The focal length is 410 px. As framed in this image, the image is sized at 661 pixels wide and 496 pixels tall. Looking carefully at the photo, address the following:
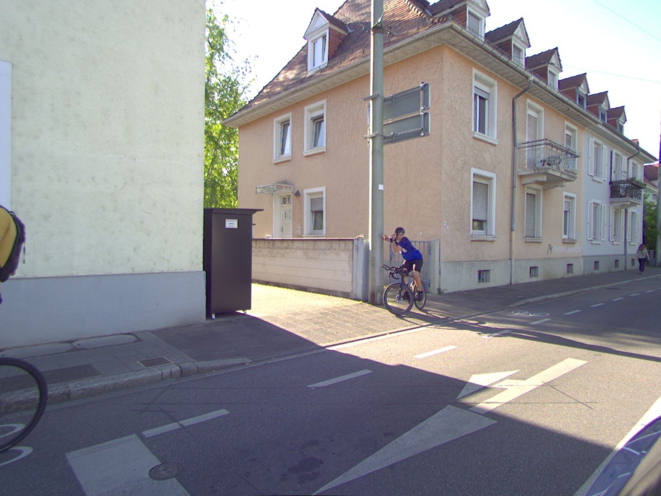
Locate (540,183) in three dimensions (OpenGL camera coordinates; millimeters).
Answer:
(8472, 2526, -17163)

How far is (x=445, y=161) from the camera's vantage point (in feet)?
40.7

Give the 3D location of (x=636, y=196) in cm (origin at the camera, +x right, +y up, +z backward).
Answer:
(1708, 278, -2403)

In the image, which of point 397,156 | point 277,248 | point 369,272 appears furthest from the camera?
point 397,156

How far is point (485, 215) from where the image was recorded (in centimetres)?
1455

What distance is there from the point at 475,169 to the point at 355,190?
4.03 metres

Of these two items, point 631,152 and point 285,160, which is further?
point 631,152

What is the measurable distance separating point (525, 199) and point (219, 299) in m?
13.3

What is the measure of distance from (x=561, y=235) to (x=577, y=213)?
8.03 ft

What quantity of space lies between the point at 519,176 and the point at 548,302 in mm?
6130

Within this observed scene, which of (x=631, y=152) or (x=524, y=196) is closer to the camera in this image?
(x=524, y=196)

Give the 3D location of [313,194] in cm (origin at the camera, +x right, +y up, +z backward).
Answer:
(-73, 211, -1675)

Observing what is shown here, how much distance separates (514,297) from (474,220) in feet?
10.8

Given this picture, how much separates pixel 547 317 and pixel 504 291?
12.3 feet

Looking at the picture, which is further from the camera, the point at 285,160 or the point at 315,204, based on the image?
the point at 285,160

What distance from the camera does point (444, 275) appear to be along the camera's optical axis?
12.3 metres

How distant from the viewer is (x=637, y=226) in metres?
28.8

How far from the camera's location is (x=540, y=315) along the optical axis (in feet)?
30.7

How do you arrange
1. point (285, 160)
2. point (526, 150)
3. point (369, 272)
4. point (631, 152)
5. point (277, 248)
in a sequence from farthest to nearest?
point (631, 152) → point (285, 160) → point (526, 150) → point (277, 248) → point (369, 272)

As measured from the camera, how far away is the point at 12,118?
517cm

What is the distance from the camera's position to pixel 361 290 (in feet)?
32.8

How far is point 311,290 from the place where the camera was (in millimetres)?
11233

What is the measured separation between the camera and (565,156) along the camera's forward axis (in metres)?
17.6
